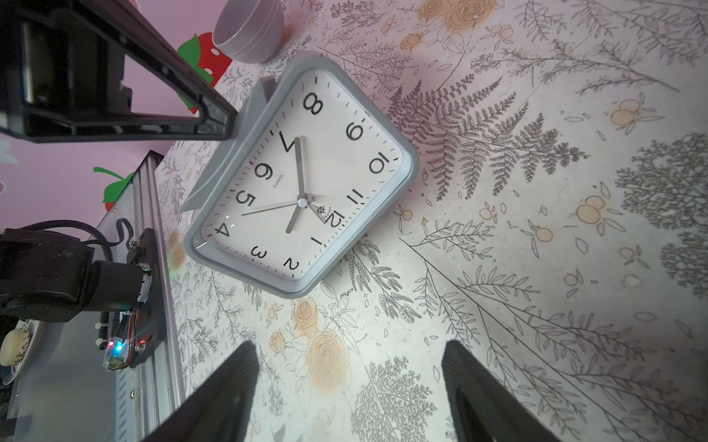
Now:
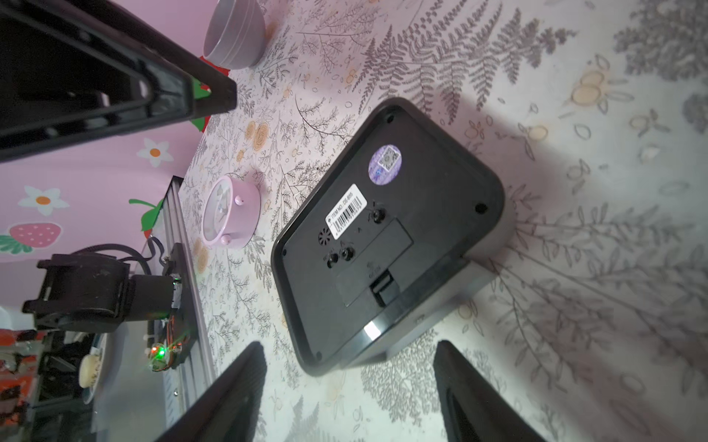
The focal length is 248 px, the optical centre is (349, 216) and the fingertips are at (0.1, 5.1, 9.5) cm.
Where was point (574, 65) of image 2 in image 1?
[582, 184]
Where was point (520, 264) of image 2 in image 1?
[514, 347]
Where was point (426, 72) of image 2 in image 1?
[450, 141]
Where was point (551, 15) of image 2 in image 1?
[569, 131]
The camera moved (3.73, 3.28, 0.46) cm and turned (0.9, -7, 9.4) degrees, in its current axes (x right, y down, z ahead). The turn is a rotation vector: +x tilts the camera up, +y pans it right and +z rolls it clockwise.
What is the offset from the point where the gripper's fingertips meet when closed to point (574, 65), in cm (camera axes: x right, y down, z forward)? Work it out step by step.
In image 1: (582, 184)
Lens distortion: small, but non-square pixels can throw off triangulation
Depth ≈ 12.8 cm
Right of the camera ≈ 11.6 cm
Down from the camera ≈ -7.3 cm
Offset = (right, down, depth) - fingertips = (11.6, -7.3, 12.8) - (0.1, 5.1, 9.5) = (11.5, -12.4, 3.3) cm
Between the fingers? no
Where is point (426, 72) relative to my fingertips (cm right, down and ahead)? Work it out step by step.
In image 1: (450, 141)
Lens distortion: small, but non-square pixels can throw off triangulation
Depth ≈ 18.7 cm
Right of the camera ≈ 5.8 cm
Down from the camera ≈ -10.2 cm
Offset = (right, down, depth) - fingertips = (5.8, -10.2, 18.7) - (0.1, 5.1, 9.5) = (5.7, -15.3, 9.2) cm
Between the fingers? no
